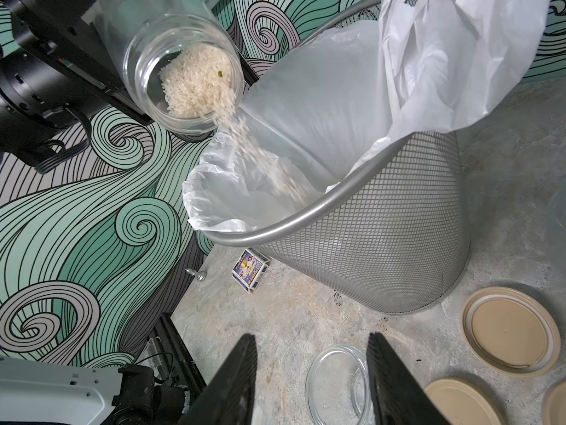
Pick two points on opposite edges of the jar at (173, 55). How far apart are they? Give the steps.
Physical size: about 8.1 cm
Opposite edges: (122, 81), (224, 30)
Size in pixels = sqrt((224 - 122)^2 + (81 - 30)^2) = 114 px
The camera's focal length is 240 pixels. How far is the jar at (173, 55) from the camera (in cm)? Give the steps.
Depth = focal length * physical size / size in pixels = 240 * 8.1 / 114 = 17.1 cm
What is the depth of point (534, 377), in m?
0.241
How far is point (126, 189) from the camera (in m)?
0.645
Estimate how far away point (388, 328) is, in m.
0.342
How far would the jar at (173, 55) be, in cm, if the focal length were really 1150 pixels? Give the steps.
Depth = focal length * physical size / size in pixels = 1150 * 8.1 / 114 = 81.7 cm
